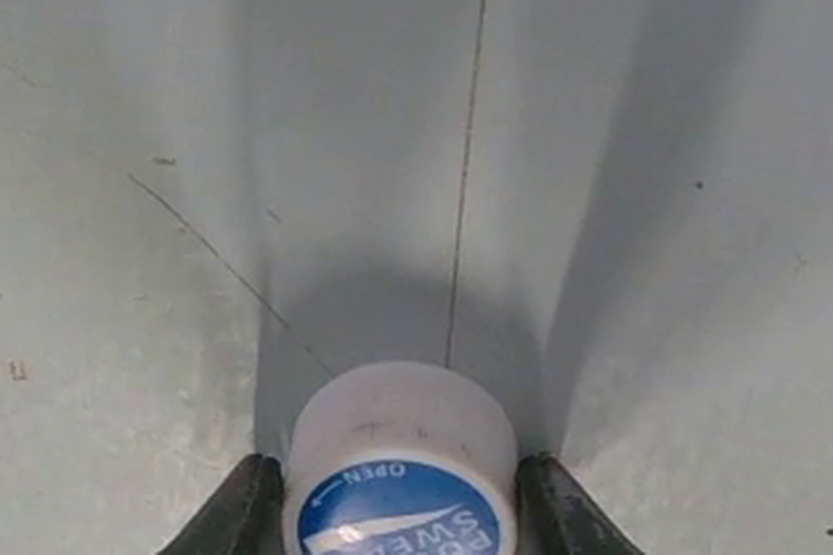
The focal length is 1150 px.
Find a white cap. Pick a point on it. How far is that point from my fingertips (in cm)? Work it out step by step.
Where the fingertips would meet: at (401, 485), depth ~ 14.9 cm
White cap: at (401, 452), depth ~ 12.8 cm
Forward = object depth - fingertip depth = 12.8 - 14.9 = -2.1 cm
Right of the fingertips ~ 0.0 cm
Down from the fingertips ~ -0.6 cm
Total distance = sqrt(forward**2 + right**2 + down**2) = sqrt((-2.1)**2 + 0.0**2 + (-0.6)**2) = 2.2 cm
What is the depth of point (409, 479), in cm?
12.9
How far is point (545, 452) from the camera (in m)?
0.147
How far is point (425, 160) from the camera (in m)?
0.126
